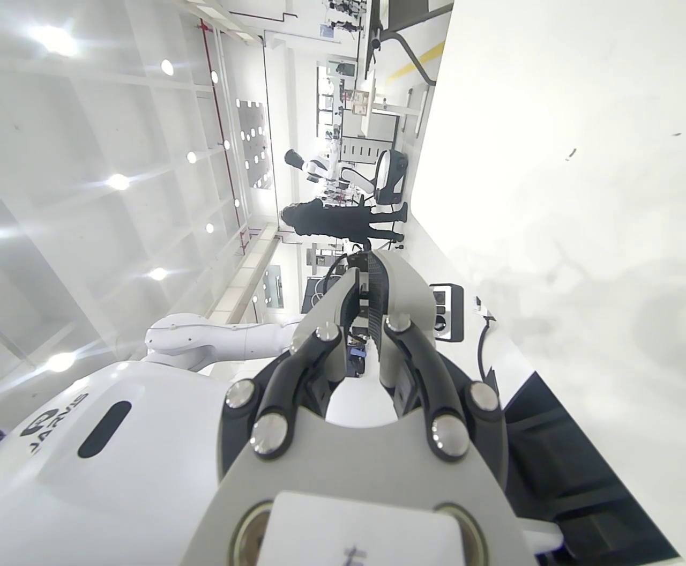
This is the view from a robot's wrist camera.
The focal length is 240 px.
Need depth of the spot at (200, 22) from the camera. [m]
Roughly 5.590 metres
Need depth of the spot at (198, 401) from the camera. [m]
Roughly 0.386 metres
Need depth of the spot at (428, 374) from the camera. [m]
Roughly 0.072 metres
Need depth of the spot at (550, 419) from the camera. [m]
Roughly 0.571 metres
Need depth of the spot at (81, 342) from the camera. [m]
Roughly 3.748 metres
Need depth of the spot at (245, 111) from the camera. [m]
Roughly 6.354 metres
